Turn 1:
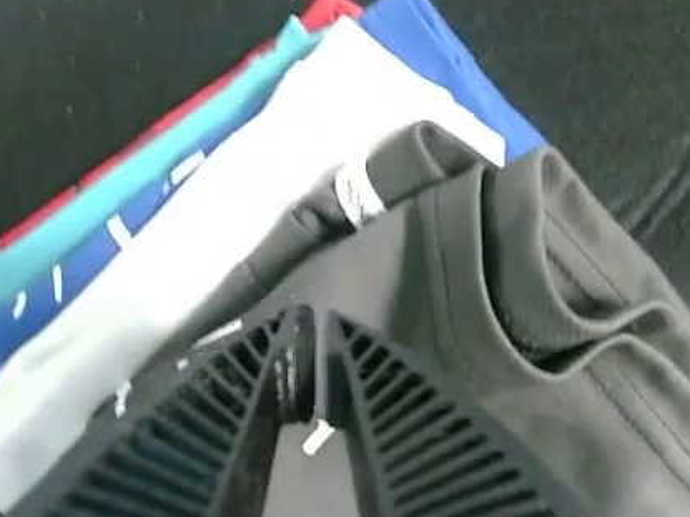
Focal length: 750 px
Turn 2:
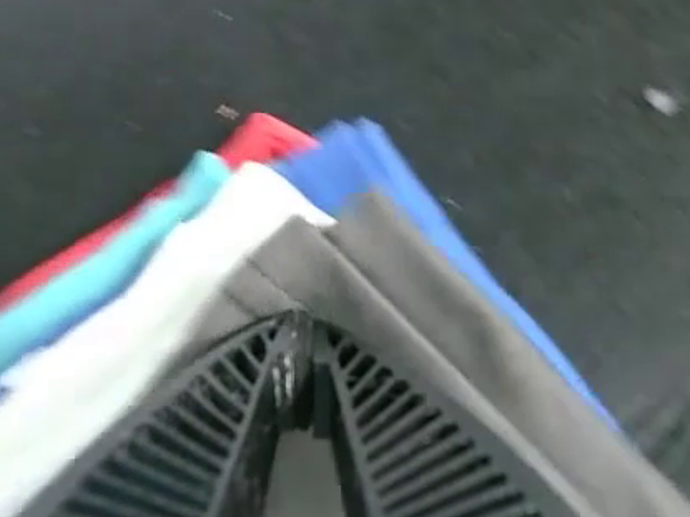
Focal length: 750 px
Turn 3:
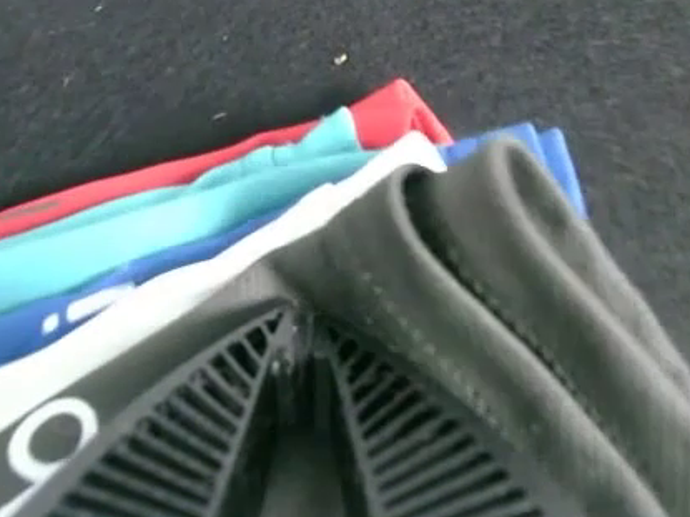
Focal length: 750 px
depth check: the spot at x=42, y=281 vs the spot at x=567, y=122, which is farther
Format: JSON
{"result": "spot at x=567, y=122"}
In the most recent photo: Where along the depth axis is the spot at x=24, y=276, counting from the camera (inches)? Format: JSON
{"result_in": 5.4}
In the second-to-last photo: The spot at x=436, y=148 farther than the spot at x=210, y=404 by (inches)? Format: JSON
{"result_in": 4.6}
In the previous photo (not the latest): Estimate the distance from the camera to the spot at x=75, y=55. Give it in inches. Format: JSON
{"result_in": 9.4}
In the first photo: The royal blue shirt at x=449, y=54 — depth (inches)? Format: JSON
{"result_in": 8.7}
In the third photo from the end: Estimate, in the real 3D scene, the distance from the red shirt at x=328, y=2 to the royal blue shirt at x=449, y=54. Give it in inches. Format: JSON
{"result_in": 2.4}
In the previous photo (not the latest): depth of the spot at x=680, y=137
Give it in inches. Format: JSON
{"result_in": 8.6}
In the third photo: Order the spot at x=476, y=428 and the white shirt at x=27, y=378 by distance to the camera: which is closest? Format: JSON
{"result": "spot at x=476, y=428"}
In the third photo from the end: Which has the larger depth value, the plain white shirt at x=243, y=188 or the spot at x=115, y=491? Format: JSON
{"result": "plain white shirt at x=243, y=188"}
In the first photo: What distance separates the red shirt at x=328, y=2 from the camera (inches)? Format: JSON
{"result_in": 10.2}
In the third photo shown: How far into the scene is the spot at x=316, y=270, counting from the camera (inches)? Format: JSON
{"result_in": 5.3}
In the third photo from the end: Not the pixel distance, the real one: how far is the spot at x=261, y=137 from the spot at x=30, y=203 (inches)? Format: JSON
{"result_in": 5.3}
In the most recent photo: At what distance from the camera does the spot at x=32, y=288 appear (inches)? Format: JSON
{"result_in": 5.4}
